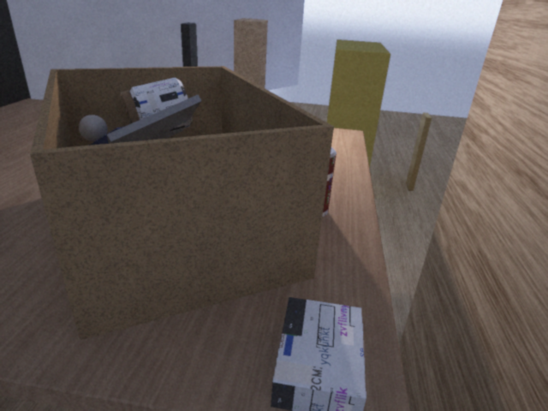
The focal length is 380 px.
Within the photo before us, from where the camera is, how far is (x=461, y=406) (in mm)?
920

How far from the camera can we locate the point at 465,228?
1029mm

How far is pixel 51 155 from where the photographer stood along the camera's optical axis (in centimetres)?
32.9

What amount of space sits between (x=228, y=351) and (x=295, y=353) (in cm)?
8.6

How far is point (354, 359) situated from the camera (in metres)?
0.378

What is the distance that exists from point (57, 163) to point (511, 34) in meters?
0.996

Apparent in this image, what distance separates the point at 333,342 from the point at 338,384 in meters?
0.048

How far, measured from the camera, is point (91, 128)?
56.7 centimetres

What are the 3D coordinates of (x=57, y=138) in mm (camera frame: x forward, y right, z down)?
(467, -263, -82)

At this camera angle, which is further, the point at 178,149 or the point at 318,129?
the point at 318,129

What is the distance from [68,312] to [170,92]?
352 mm

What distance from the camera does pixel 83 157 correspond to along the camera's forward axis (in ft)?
1.118

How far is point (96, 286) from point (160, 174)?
141 millimetres

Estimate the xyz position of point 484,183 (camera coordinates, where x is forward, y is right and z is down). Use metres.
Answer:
(0.946, 0.517, -0.054)

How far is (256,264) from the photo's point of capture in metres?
0.485

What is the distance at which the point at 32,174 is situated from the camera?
30.94 inches

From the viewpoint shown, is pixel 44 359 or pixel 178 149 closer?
pixel 178 149

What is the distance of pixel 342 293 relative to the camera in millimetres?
519

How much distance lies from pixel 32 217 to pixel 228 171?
16.86 inches

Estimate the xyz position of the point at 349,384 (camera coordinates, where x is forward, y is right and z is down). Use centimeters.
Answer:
(35.3, 6.9, 16.5)
